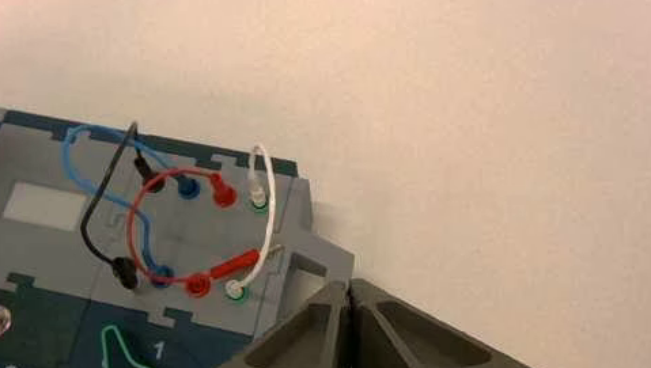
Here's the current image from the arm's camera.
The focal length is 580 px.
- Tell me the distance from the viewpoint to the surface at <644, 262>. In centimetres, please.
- Roughly 42.1 centimetres.
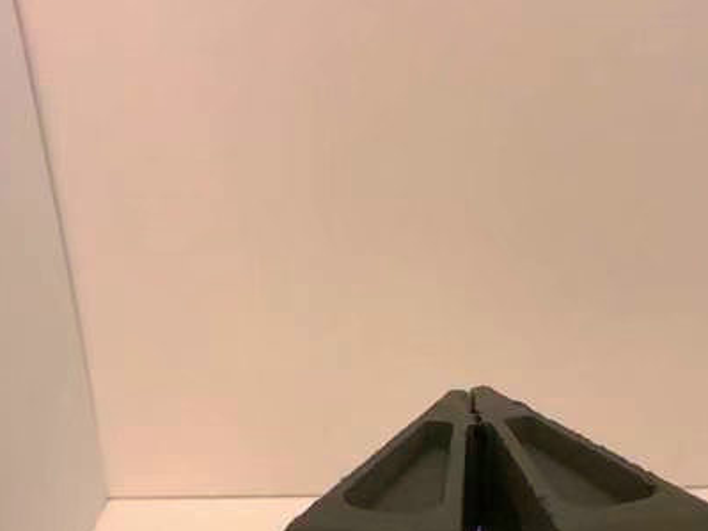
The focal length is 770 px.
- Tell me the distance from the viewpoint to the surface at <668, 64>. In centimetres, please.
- Roughly 54.7 centimetres.
